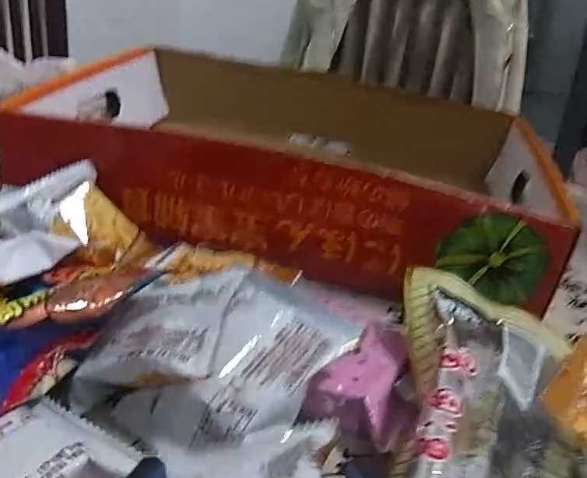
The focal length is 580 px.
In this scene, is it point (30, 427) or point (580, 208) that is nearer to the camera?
point (30, 427)

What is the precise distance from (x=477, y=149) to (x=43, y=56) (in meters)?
0.96

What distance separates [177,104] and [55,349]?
359 mm

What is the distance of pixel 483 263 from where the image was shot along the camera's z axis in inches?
10.89

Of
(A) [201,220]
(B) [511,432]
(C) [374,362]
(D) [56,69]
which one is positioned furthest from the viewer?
(D) [56,69]

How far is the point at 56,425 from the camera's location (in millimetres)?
168

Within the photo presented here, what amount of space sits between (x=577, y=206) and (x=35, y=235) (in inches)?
17.98

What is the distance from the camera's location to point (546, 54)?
187.0 cm

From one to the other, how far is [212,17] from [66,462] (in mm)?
1807

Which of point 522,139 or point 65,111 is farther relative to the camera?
point 522,139

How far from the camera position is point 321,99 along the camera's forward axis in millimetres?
483

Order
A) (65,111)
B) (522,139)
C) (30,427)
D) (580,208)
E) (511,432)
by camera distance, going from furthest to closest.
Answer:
(580,208) → (522,139) → (65,111) → (511,432) → (30,427)

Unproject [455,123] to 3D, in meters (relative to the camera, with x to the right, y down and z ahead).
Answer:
(0.135, -0.099, 0.467)

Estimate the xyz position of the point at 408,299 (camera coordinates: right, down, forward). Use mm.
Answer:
(46, 23, 227)

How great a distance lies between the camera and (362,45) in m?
1.25

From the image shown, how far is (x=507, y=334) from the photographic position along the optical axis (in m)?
0.21

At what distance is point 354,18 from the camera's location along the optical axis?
1.22 m

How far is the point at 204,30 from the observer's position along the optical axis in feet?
5.87

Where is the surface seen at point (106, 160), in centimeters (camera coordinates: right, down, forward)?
(-10.0, -4.5, 30.0)

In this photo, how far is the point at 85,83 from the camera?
38.9 centimetres

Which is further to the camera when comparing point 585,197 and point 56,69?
point 56,69

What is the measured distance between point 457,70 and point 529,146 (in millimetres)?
877

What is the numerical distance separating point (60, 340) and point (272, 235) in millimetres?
135
